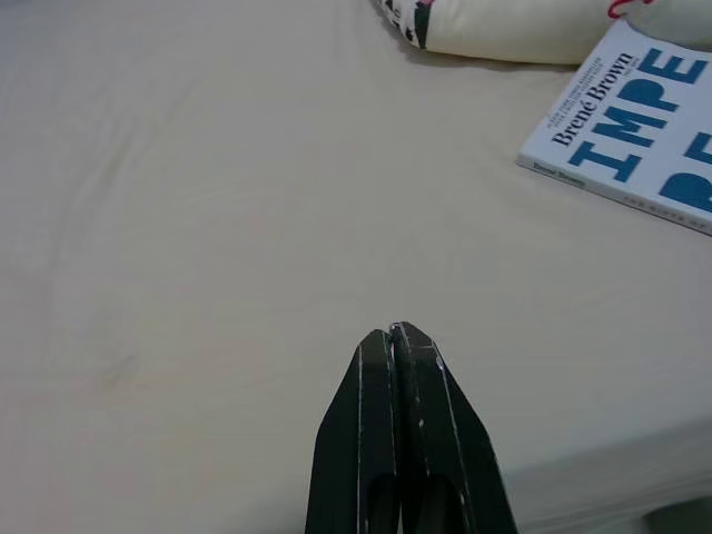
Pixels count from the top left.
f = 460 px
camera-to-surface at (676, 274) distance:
10.6 inches
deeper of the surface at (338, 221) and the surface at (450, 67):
The surface at (450, 67)
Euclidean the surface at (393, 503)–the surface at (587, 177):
12.1 inches
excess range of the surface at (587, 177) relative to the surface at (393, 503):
9.8 inches
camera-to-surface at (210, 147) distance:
16.7 inches
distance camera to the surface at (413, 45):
18.2 inches
